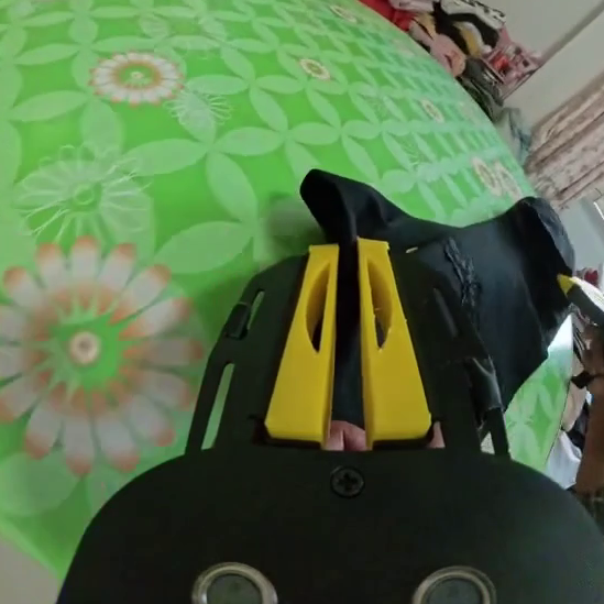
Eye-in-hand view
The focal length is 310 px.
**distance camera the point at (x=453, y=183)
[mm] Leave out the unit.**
370

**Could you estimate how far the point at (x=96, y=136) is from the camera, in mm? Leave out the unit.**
165

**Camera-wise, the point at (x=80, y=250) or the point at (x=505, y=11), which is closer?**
point at (x=80, y=250)

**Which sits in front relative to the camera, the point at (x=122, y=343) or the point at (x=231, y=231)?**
point at (x=122, y=343)

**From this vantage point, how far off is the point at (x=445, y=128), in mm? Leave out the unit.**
435

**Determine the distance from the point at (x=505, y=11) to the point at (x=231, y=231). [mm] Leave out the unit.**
2258

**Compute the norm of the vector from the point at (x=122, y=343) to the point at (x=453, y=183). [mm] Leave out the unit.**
416

